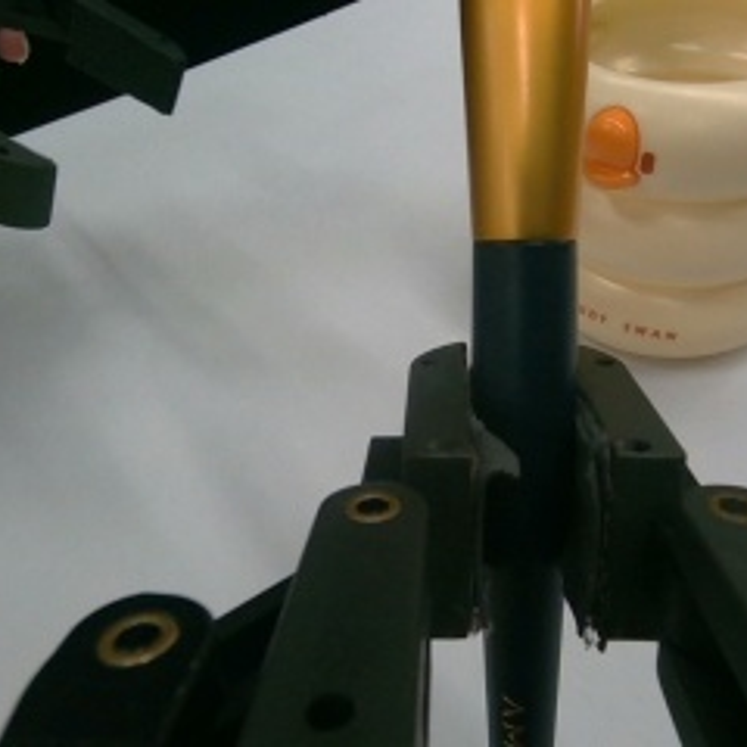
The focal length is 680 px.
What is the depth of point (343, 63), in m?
0.437
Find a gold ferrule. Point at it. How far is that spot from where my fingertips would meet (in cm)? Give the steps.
Where the fingertips would meet: pixel (503, 412), depth: about 11.2 cm
Gold ferrule: pixel (521, 35), depth: about 6.5 cm
Forward = object depth - fingertip depth = 6.5 - 11.2 = -4.7 cm
Right of the fingertips: about -0.2 cm
Down from the fingertips: about -3.9 cm
Distance = sqrt(forward^2 + right^2 + down^2) = sqrt((-4.7)^2 + (-0.2)^2 + (-3.9)^2) = 6.1 cm
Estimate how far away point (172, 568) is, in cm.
20.9
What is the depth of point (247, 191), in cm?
34.9
